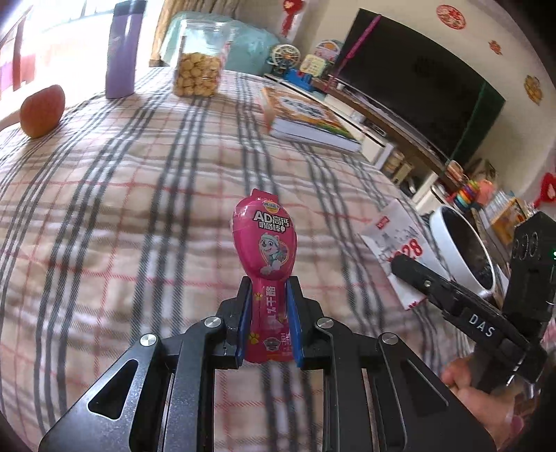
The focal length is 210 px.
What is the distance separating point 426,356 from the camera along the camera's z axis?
0.435ft

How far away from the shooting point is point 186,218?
152 millimetres

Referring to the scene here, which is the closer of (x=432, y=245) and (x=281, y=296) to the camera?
(x=281, y=296)

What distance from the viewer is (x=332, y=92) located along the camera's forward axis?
1234 millimetres

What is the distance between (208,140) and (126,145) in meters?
0.095

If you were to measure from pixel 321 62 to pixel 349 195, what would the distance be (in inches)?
66.35

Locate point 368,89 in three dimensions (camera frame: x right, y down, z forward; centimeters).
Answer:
(72.9, -99.9, 118.5)

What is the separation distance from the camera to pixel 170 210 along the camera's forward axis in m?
0.151

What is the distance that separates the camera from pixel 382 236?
0.175 m

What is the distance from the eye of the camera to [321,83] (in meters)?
1.252

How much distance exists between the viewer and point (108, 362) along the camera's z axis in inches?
3.09

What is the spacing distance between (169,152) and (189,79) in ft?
0.660

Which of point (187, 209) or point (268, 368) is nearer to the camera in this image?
point (268, 368)

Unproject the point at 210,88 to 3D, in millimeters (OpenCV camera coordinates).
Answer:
(-103, -250, 316)

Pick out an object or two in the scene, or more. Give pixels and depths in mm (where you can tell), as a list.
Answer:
- white trash bin (462, 250)
- pink cheese-stick wrapper (266, 240): 117 mm
- plaid blanket (139, 209): 141 mm

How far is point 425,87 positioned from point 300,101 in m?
1.273

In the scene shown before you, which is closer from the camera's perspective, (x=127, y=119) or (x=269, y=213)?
(x=269, y=213)

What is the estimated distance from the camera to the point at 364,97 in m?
1.244
